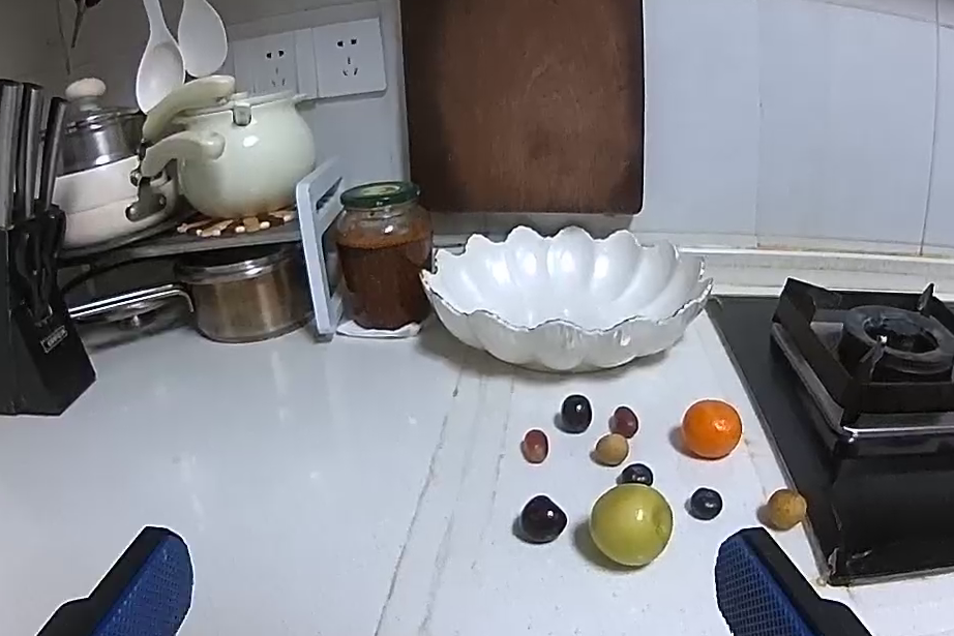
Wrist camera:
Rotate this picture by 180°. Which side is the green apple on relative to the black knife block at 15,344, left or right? left
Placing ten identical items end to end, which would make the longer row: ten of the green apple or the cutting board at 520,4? the cutting board
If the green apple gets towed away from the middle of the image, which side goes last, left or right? left
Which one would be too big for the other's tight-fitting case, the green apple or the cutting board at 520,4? the cutting board
